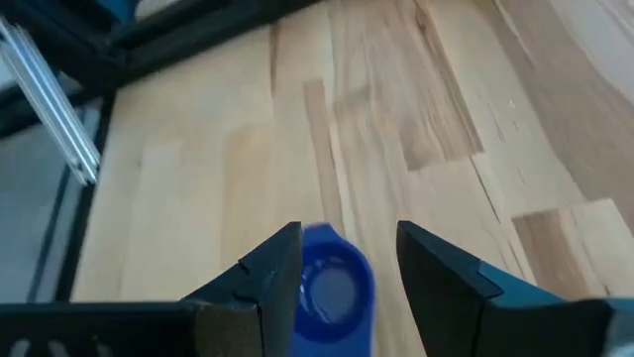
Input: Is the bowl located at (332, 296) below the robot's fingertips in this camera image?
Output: Yes
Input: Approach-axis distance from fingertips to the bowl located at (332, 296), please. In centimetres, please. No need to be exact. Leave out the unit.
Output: 5
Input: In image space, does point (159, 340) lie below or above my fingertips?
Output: Below
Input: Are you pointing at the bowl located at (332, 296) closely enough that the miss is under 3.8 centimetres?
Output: No
